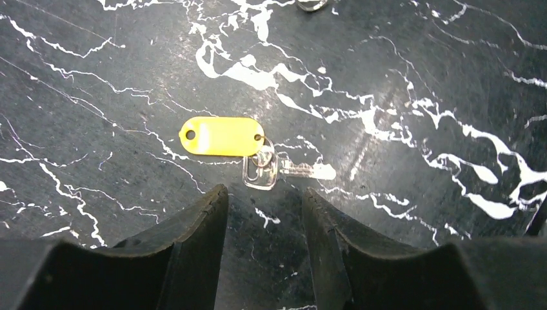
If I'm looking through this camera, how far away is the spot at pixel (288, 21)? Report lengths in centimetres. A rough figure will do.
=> 16 centimetres
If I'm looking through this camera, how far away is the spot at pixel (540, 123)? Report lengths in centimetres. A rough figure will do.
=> 16 centimetres
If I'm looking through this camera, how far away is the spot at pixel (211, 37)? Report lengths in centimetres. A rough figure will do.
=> 16 centimetres
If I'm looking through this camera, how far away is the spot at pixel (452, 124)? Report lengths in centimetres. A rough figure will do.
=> 16 centimetres
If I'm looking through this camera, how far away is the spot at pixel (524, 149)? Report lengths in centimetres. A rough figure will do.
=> 16 centimetres
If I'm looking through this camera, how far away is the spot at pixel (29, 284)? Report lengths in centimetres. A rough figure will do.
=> 3 centimetres
